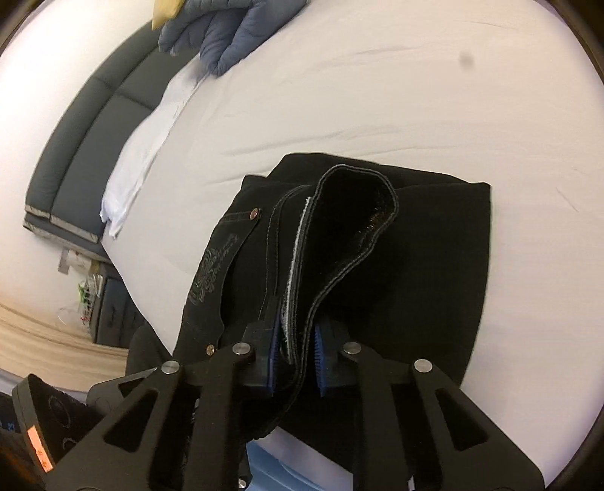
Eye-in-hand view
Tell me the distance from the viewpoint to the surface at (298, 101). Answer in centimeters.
31.0 cm

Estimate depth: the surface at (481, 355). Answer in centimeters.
11.3 cm

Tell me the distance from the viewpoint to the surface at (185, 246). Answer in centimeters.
34.8 cm

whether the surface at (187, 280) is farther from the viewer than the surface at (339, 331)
Yes

